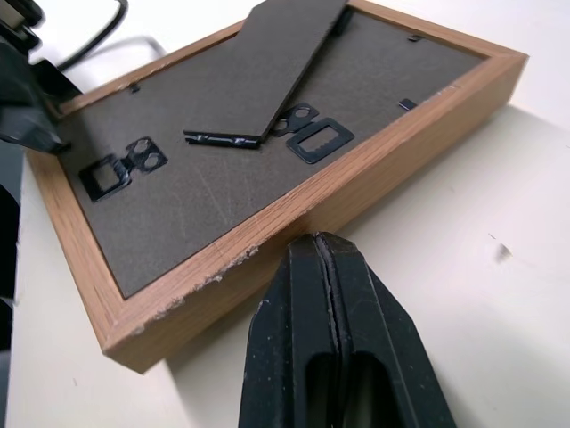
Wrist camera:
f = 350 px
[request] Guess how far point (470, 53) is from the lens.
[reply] About 13.1 centimeters from the camera.
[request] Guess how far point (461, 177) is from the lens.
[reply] About 12.7 centimeters from the camera.
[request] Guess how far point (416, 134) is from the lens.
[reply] About 10.9 centimeters from the camera.
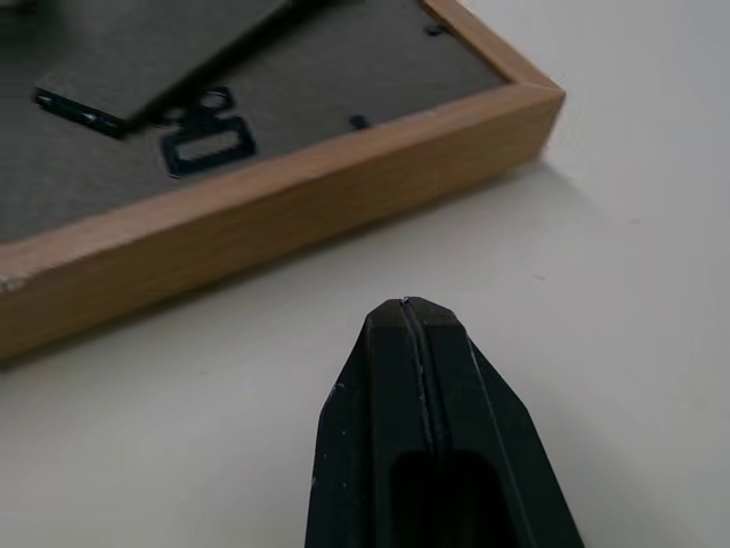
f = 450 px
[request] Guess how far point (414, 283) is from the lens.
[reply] About 10.9 centimeters from the camera.
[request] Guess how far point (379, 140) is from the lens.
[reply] About 10.0 centimeters from the camera.
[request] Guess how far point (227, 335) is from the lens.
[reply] About 10.1 centimeters from the camera.
